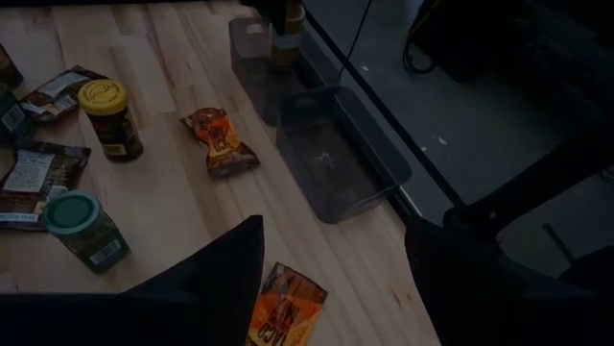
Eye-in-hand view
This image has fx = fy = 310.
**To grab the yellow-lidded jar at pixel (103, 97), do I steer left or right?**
Left.

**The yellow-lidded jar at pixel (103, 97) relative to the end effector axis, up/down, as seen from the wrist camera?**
14 mm up.

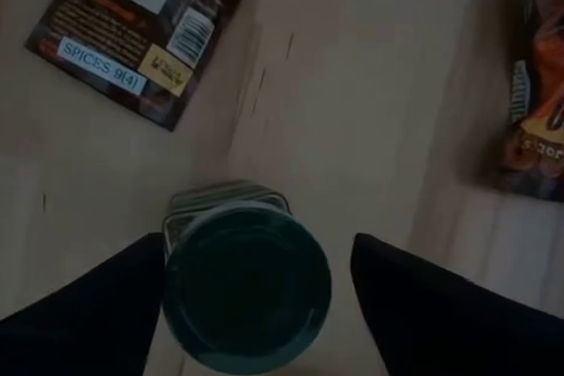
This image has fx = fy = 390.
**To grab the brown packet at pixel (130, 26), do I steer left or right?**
Left.

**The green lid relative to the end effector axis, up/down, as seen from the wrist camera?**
7 mm down.

